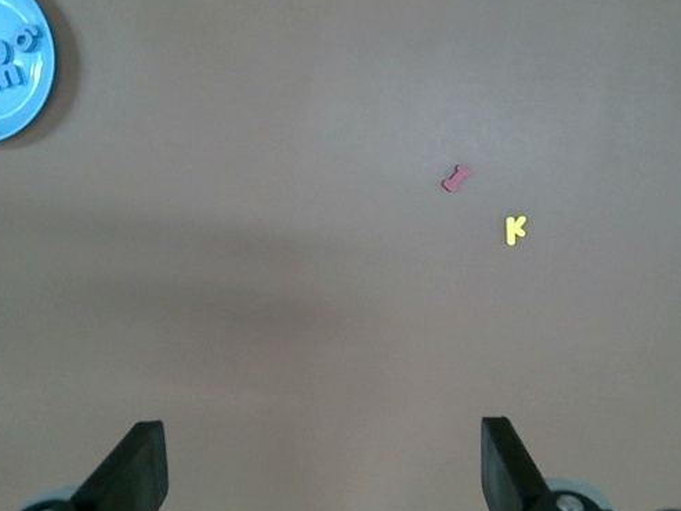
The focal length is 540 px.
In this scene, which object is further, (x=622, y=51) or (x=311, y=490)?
(x=311, y=490)

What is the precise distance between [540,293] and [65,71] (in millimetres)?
613

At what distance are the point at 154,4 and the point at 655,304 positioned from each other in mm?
682

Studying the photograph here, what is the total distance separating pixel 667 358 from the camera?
63.8cm

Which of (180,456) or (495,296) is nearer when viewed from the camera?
(495,296)

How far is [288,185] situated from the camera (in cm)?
62.4

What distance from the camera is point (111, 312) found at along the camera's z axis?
0.661 meters

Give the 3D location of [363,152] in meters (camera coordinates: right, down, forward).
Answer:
(0.027, -0.119, 0.614)

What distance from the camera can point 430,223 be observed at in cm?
62.5

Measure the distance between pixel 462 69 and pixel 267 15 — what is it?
22.9 centimetres

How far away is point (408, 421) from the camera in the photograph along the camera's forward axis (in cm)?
66.8

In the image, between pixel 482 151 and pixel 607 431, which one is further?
pixel 607 431

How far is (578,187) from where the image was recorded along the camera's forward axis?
60.9 cm

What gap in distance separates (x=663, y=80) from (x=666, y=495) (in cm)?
51.1

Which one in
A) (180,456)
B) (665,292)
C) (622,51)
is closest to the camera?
(622,51)

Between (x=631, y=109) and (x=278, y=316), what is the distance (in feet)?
1.571

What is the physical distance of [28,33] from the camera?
1.964 feet

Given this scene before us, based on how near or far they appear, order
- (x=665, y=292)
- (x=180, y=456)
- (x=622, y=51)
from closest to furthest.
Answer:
(x=622, y=51), (x=665, y=292), (x=180, y=456)

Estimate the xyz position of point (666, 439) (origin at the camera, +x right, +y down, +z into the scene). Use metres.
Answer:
(0.406, 0.230, 0.656)

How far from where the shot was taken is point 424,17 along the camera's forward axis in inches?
23.04

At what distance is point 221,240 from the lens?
63.9 centimetres

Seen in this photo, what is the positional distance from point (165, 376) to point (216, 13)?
43.5 cm

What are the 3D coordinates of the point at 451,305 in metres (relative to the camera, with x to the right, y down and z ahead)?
(0.133, 0.060, 0.641)
